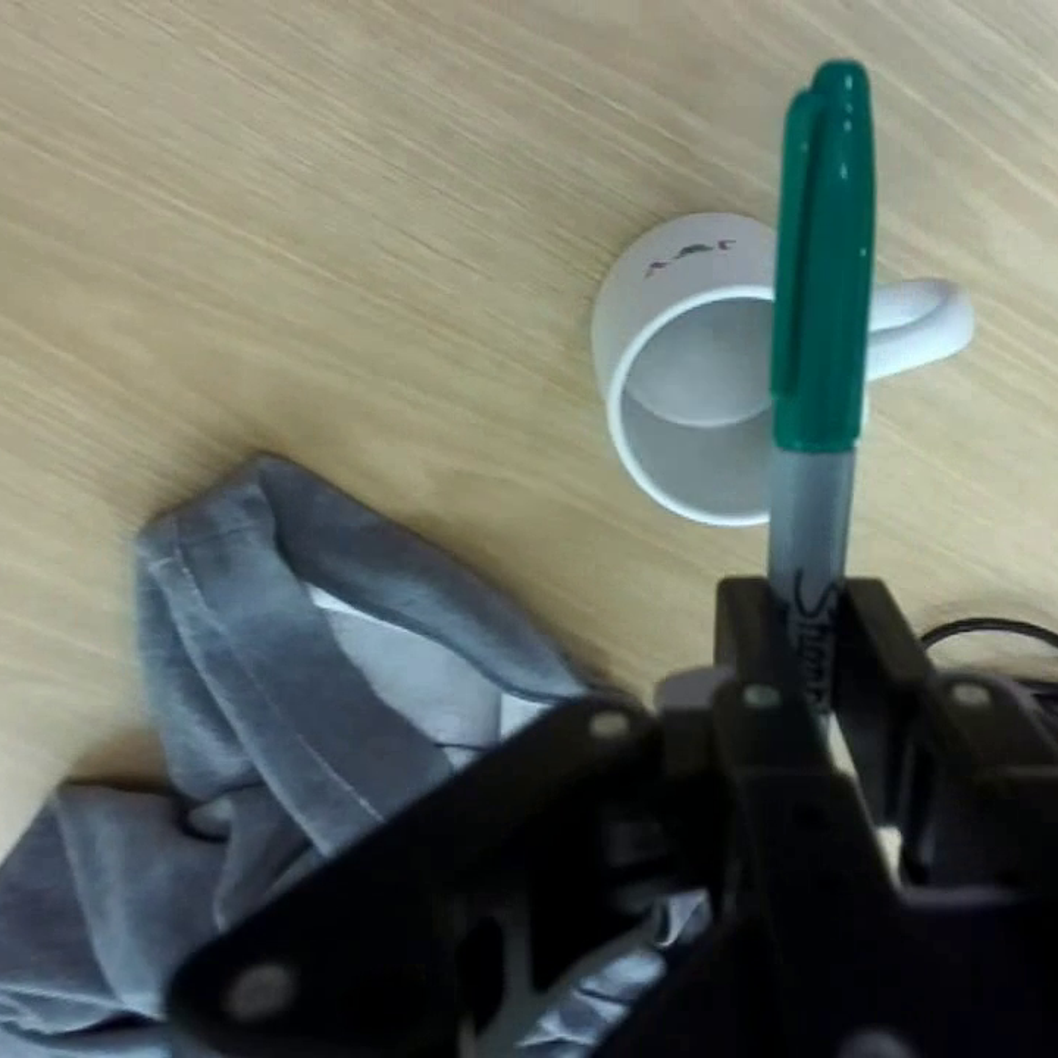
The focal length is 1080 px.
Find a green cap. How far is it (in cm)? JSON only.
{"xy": [826, 188], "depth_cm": 14.8}
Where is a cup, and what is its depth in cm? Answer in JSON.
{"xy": [684, 299], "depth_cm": 35.8}
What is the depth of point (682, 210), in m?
0.441
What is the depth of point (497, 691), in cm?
53.2
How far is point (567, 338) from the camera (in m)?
0.466
